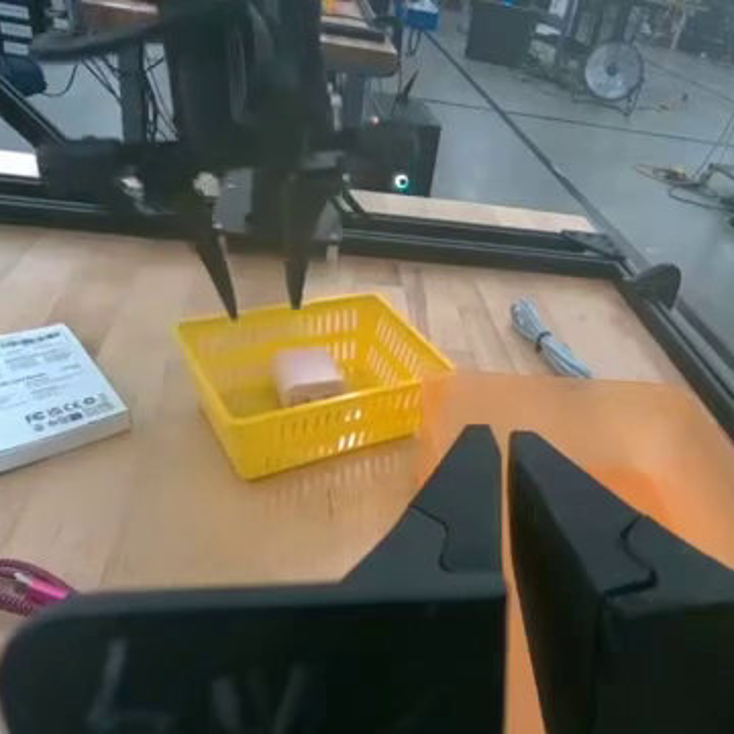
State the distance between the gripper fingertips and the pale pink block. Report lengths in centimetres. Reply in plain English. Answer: About 35.6 cm straight-line.
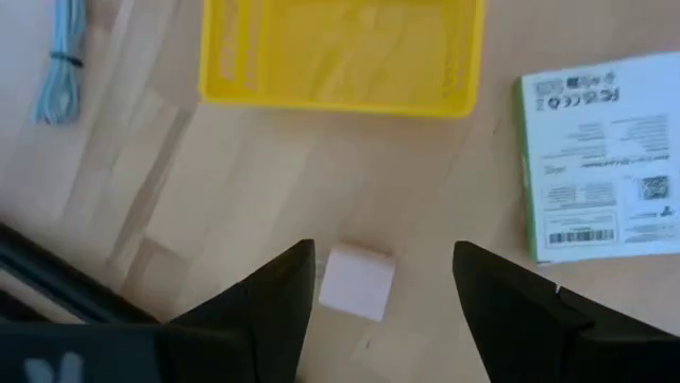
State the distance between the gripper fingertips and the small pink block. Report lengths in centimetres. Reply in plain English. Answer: About 12.2 cm straight-line.
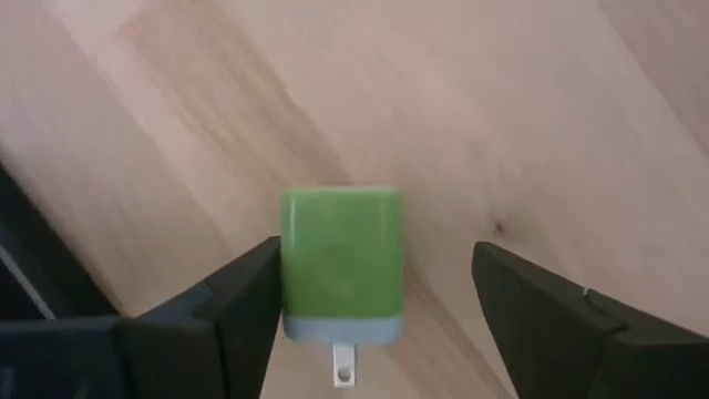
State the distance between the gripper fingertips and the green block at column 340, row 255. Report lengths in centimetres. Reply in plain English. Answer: About 2.9 cm straight-line.
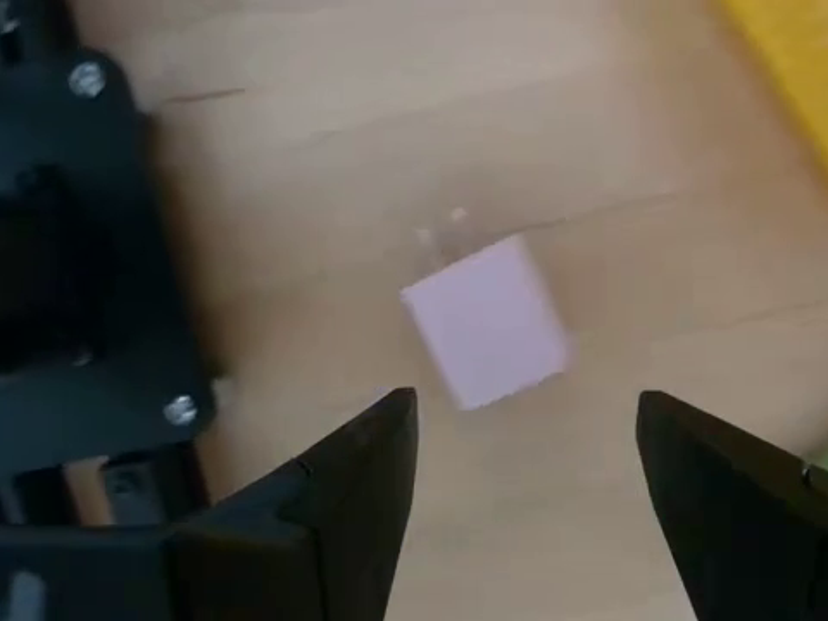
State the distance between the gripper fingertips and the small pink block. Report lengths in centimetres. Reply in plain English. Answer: About 6.5 cm straight-line.
